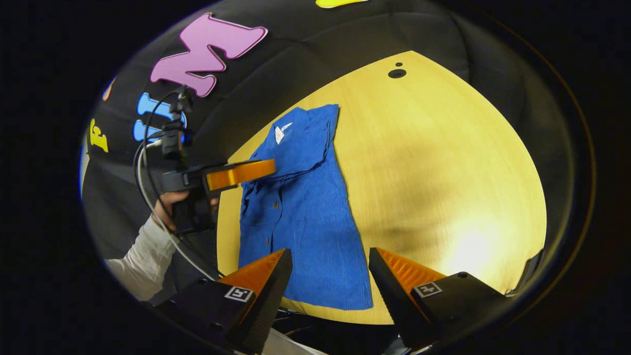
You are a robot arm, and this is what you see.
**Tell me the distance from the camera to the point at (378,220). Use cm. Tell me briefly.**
The depth is 24.9 centimetres.

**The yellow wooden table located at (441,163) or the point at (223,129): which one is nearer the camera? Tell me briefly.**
The yellow wooden table located at (441,163), I think.

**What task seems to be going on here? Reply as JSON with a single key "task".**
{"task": "folding a garment"}

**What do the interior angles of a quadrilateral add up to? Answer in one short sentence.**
They add up to 360 degrees.

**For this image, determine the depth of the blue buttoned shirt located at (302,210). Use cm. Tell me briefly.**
It's about 35.9 centimetres away.

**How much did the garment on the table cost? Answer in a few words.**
Can't tell from a photo.

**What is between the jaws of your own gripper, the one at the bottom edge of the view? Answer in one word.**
Nothing

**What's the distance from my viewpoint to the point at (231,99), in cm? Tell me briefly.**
Close to 48.1 centimetres.

